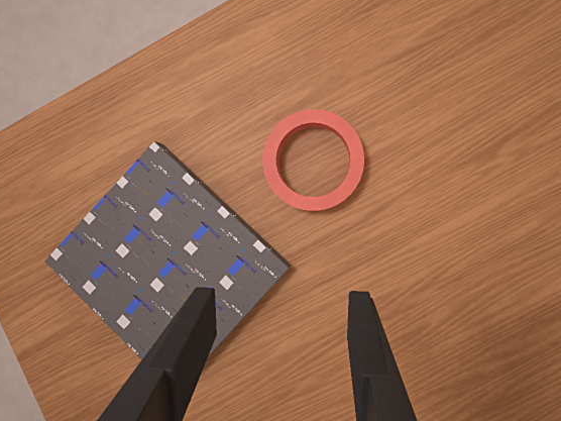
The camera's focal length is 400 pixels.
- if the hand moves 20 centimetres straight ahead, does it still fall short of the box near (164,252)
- yep
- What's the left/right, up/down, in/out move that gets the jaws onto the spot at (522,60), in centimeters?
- The move is 22.7 centimetres right, 9.3 centimetres up and 33.6 centimetres forward.
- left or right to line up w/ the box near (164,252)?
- Left, as far as I can tell.
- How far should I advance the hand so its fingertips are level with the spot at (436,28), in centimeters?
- Estimated 35.0 centimetres.
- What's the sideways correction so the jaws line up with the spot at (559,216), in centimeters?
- Best guess: 26.0 centimetres right.
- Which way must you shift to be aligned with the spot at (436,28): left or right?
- The answer is right.
